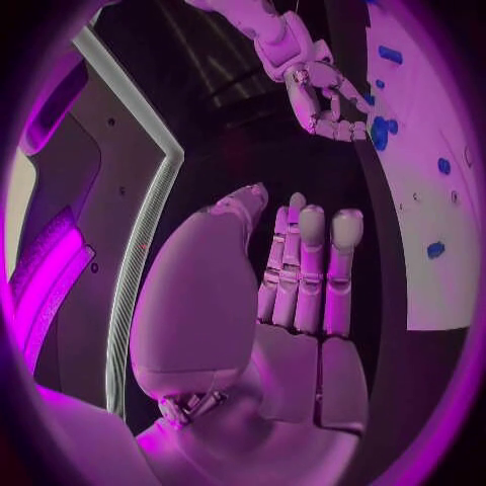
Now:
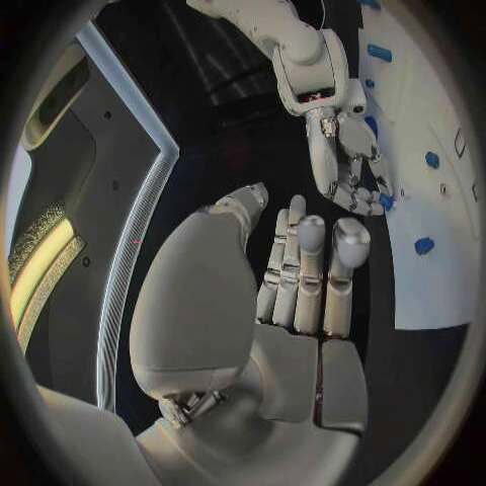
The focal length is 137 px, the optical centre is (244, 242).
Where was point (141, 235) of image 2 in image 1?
[148, 239]
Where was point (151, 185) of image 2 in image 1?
[157, 190]
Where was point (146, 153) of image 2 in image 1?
[151, 157]
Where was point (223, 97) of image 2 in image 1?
[226, 99]
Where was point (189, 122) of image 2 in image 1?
[193, 124]
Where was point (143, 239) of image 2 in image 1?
[150, 243]
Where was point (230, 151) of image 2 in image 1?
[235, 152]
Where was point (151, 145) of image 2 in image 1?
[156, 149]
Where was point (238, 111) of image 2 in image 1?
[242, 112]
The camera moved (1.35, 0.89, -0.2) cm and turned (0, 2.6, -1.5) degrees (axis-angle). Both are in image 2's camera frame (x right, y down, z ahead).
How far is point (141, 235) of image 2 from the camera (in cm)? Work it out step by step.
Match in image 1: (148, 239)
Lens distortion: too large to triangulate
Estimated depth ~ 96.5 cm
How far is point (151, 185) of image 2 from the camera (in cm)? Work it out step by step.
Match in image 1: (157, 190)
Lens distortion: too large to triangulate
Estimated depth ~ 104.8 cm
